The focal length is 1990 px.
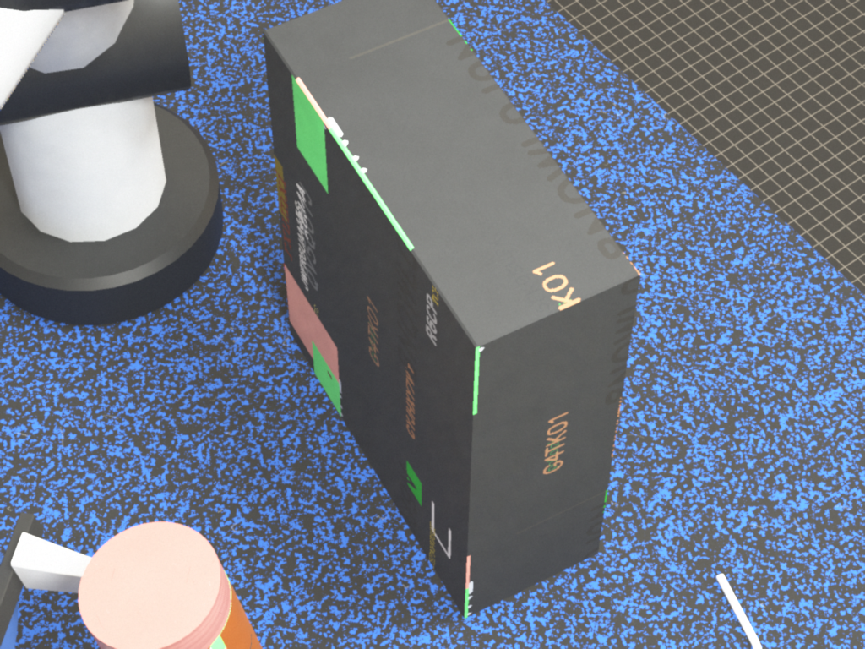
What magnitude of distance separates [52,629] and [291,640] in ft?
0.331

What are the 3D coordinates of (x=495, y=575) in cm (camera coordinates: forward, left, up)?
(82.3, -2.6, -10.4)

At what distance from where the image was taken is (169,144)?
946 millimetres

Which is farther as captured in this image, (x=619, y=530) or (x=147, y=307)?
(x=147, y=307)

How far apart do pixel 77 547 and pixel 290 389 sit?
0.121 meters

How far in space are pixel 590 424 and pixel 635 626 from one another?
0.121 meters

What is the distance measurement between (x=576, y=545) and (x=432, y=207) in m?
0.198

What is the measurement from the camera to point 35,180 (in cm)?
88.3

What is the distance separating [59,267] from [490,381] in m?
0.284

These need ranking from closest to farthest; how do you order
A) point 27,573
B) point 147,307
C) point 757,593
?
point 27,573 < point 757,593 < point 147,307

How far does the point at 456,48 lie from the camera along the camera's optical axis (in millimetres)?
755

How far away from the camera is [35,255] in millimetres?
907

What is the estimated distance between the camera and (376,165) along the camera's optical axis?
0.721m

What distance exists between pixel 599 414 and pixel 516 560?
94mm

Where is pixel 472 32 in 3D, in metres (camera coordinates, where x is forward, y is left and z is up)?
(1.037, -0.021, 0.152)

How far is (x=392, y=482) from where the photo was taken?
86.0 centimetres

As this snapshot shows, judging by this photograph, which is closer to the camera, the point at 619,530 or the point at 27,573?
the point at 27,573

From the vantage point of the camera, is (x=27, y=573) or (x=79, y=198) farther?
(x=79, y=198)

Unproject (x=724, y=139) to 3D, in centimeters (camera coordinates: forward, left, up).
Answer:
(221.9, -32.6, 20.6)

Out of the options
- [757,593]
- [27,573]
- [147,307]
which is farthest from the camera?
[147,307]

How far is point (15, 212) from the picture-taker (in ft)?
3.024

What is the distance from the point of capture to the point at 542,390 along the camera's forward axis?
0.722m

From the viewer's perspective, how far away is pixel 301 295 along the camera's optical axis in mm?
875
